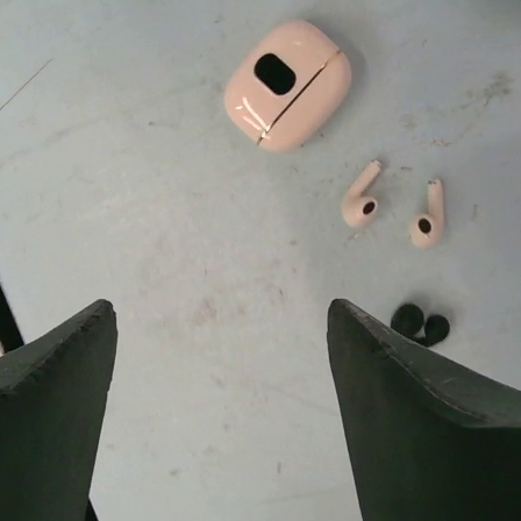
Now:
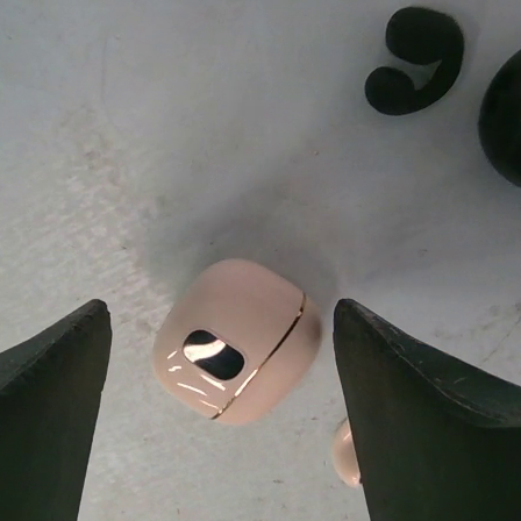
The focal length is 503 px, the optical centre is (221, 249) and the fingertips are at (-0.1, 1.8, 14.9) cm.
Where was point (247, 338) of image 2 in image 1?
[299, 65]
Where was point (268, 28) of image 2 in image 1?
out of view
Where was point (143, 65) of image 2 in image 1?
out of view
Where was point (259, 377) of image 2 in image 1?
[303, 98]
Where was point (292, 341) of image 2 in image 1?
[329, 74]
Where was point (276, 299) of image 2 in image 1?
[319, 49]
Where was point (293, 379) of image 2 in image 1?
[326, 111]
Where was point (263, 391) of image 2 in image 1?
[303, 114]
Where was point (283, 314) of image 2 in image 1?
[323, 56]
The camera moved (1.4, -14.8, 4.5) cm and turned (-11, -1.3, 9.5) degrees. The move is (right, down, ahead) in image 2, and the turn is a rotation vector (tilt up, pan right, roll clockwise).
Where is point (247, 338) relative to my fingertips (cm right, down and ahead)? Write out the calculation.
Same point in image 1: (299, 65)
Lens distortion: small
Corrected for the turn = (299, 65) rotated by (11, 1.3, -9.5) degrees = (276, -68)
Shift in y = -68 - 338 = -406 px
Pixels from centre = -68 - 249 = -317 px
Depth = (focal length * move down - pixels from centre * move ahead) / shift = (503 * (-14.8) - (-317) * 4.5) / (-406) = (-7444.4 - (-1426.5)) / (-406) = -6017.9 / (-406) = 14.8 cm
Right of the camera = (x - centre x) * depth / focal length = (247 - 221) * 14.8 / 503 = 0.8 cm
Down from the camera = (y - centre y) * depth / focal length = (338 - 249) * 14.8 / 503 = 2.6 cm
Offset = (right, down, depth) - fingertips = (0.8, 2.6, 14.8) - (-0.1, 1.8, 14.9) = (0.9, 0.8, -0.1) cm
Between the fingers? yes
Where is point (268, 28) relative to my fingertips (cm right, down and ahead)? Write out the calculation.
Same point in image 1: out of view, so can't triangulate
Estimated depth ≈ 13.4 cm
Right of the camera = (x - centre x) * depth / focal length = (268 - 221) * 13.4 / 503 = 1.3 cm
Down from the camera = (y - centre y) * depth / focal length = (28 - 249) * 13.4 / 503 = -5.9 cm
Offset = (right, down, depth) - fingertips = (1.3, -5.9, 13.4) - (-0.1, 1.8, 14.9) = (1.4, -7.7, -1.5) cm
Between the fingers? no
